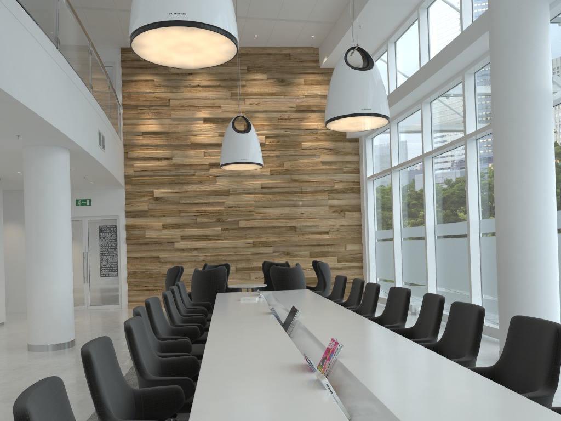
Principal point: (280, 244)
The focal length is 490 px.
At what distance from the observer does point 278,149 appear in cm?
1275

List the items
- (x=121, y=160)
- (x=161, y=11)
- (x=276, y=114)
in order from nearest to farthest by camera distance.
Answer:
(x=161, y=11) < (x=121, y=160) < (x=276, y=114)

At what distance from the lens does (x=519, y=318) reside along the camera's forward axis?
3069 mm

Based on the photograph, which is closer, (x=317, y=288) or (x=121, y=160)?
(x=317, y=288)

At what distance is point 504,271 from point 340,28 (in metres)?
7.67

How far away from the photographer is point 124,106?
1249cm

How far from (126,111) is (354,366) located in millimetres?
11381

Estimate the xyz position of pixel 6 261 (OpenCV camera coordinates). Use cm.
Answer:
(-690, 43, 1225)

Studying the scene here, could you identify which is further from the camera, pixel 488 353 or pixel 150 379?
pixel 488 353

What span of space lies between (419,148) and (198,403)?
890 cm

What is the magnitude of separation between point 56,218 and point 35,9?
114 inches

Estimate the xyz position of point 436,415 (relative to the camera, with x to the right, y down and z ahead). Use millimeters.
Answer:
(640, 704, 1994)

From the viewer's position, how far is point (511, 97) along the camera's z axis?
558 centimetres

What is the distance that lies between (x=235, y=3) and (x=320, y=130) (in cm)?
398

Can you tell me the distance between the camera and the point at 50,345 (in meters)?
7.27

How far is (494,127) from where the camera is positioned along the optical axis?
5.82 m

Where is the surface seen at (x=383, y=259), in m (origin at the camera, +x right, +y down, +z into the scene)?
(2.58, 0.37, 12.11)

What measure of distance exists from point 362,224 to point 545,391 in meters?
10.3

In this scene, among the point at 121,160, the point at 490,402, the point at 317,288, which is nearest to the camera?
the point at 490,402

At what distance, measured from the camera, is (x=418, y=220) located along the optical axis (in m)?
10.2

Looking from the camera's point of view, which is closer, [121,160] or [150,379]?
[150,379]

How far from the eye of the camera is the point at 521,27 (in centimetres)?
552

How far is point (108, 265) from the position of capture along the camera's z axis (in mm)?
12551
